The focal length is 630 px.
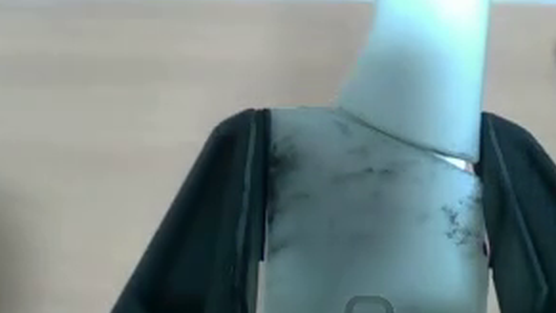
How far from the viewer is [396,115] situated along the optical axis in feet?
0.39

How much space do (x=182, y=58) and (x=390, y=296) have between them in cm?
51.7

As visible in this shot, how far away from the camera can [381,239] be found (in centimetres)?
11.8

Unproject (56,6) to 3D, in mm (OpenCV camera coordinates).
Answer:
(-230, -157, 669)

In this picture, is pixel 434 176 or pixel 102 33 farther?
pixel 102 33

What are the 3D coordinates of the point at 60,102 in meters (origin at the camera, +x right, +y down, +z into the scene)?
(-0.198, -0.050, 0.588)

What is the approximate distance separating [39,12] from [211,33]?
0.641ft

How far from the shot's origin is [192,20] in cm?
63.6

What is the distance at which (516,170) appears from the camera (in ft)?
0.35

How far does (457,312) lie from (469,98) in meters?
0.04

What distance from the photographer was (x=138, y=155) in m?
0.53

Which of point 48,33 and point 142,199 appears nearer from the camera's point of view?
point 142,199

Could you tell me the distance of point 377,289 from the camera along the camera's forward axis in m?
0.12

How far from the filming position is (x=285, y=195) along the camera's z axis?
4.80 inches

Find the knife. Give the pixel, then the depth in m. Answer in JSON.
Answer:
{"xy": [383, 291], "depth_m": 0.118}

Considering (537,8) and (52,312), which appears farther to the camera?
(537,8)

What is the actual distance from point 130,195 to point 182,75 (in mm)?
139

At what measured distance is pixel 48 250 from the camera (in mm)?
483
